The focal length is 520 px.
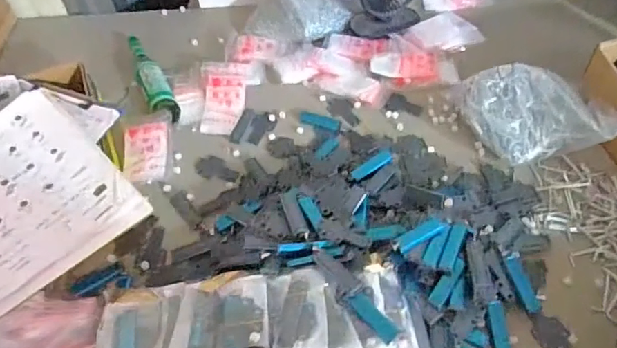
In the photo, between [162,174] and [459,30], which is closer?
[162,174]

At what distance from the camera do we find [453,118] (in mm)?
877

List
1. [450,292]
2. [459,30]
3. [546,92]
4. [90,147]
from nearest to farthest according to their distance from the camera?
[450,292] < [90,147] < [546,92] < [459,30]

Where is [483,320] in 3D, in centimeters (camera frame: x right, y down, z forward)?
(22.4, 18.6, 64.8)

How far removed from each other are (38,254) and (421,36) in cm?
74.7

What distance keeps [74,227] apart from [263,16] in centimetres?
55.5

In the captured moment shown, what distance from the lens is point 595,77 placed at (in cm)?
81.1

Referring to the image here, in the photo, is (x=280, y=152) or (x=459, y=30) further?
(x=459, y=30)

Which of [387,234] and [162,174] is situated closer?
[387,234]

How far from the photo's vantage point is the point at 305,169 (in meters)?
0.83

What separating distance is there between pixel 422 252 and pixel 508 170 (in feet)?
0.82

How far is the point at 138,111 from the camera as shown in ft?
3.08

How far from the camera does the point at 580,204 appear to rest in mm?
760

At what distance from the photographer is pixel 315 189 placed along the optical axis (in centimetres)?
75.2

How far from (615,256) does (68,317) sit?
76.3 cm

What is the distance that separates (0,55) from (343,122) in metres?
0.69

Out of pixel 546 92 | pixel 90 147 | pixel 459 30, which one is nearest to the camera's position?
pixel 90 147

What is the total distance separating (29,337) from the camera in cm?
70.2

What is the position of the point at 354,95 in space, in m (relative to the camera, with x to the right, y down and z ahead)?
(0.084, -0.142, 0.925)

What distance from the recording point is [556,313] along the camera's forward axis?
2.168 feet

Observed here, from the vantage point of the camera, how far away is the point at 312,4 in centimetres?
96.6

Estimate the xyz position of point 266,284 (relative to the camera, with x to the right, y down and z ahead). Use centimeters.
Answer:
(-5.2, 13.7, 64.1)
